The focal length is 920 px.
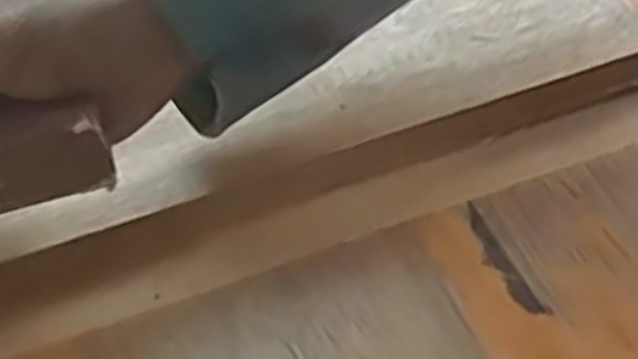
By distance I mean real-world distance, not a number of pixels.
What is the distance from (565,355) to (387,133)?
12.7 centimetres

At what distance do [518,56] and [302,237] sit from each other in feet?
0.465

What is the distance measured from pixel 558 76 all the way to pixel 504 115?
3.2 centimetres

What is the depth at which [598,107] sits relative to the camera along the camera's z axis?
0.432 meters

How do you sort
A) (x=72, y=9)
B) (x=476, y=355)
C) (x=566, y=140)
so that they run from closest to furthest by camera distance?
1. (x=72, y=9)
2. (x=476, y=355)
3. (x=566, y=140)

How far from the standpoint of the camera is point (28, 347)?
14.00 inches

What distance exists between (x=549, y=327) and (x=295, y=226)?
0.111 metres

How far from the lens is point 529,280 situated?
365 millimetres

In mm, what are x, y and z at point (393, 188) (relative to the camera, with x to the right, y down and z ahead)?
(33, 4, 404)

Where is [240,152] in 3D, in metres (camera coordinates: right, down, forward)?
(-0.035, -0.012, 0.408)

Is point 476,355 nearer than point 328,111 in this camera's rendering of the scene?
Yes

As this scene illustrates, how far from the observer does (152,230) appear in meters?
0.384

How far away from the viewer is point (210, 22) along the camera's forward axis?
1.129 ft

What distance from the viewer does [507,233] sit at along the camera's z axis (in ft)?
1.247

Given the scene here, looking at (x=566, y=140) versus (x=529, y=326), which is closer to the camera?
(x=529, y=326)

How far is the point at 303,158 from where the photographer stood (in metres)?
0.406

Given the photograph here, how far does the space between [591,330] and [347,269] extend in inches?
3.79

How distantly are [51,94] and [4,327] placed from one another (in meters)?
0.101

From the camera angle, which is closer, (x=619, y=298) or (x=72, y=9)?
(x=72, y=9)

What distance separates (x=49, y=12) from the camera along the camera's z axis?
31.0 centimetres

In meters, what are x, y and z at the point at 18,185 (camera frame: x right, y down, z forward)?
(-0.106, 0.002, 0.325)

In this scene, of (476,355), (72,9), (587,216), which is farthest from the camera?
(587,216)

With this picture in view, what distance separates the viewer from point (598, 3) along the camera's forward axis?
461 mm
